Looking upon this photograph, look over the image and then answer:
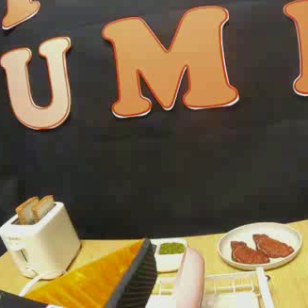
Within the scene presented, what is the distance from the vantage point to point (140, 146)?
845 mm

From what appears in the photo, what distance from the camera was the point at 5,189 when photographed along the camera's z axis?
1017 millimetres

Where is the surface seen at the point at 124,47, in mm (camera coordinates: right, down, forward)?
(-89, -322, 787)

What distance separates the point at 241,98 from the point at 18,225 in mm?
655

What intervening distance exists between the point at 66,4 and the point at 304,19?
2.260 feet

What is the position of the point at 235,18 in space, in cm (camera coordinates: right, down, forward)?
(19.5, -39.8, 69.9)

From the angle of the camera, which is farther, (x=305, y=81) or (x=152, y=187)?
(x=152, y=187)

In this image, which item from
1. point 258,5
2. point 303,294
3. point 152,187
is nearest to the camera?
point 303,294

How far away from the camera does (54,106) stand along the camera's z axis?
882 mm

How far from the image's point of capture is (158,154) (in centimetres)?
83.8

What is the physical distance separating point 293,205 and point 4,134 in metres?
0.936

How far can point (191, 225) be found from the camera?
34.19 inches

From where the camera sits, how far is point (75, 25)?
80.9 centimetres

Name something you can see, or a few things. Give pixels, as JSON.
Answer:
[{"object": "plate", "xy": [185, 299]}]

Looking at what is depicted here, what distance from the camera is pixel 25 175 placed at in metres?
0.977

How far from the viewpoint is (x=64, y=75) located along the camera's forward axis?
0.851 m

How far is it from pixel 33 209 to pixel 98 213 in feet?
0.927

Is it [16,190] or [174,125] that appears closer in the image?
[174,125]
